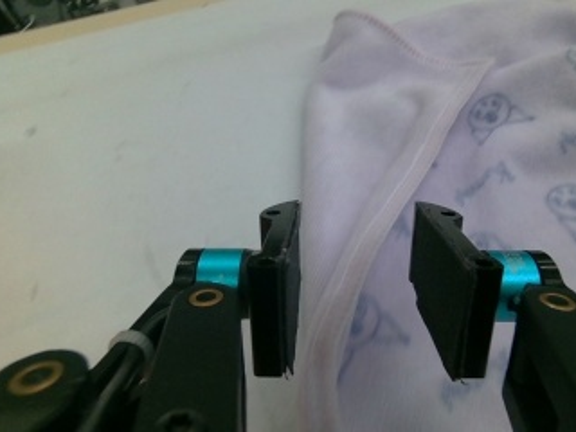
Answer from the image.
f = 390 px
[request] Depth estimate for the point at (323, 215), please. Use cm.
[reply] 15.6 cm
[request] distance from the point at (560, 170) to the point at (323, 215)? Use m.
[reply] 0.110 m
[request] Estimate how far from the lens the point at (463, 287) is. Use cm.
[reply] 7.4 cm
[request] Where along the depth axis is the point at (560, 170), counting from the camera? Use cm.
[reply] 16.5 cm
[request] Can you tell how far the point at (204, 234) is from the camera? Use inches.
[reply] 6.5 in
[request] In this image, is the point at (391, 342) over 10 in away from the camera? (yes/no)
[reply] No
